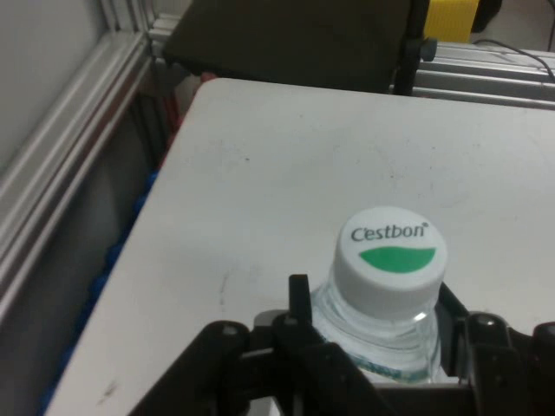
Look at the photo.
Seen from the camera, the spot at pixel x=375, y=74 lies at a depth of 69.6 cm.
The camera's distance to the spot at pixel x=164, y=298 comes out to 46.2 cm.
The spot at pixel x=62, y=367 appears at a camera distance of 62.9 cm.
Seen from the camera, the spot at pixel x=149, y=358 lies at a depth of 42.6 cm.
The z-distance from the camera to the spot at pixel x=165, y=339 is 43.7 cm.
